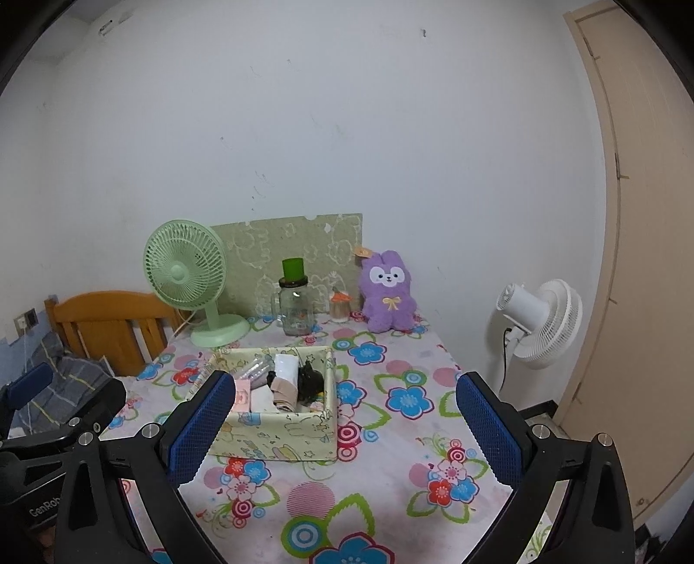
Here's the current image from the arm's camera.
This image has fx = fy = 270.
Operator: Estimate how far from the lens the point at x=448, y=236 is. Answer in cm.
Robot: It's 73.4 centimeters away.
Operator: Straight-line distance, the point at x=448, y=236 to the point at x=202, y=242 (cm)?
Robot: About 65.4 centimeters.
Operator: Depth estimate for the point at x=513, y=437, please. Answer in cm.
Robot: 6.3 centimeters from the camera.
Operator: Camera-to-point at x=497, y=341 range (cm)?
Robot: The point at x=497, y=341 sits about 86.7 centimeters away.
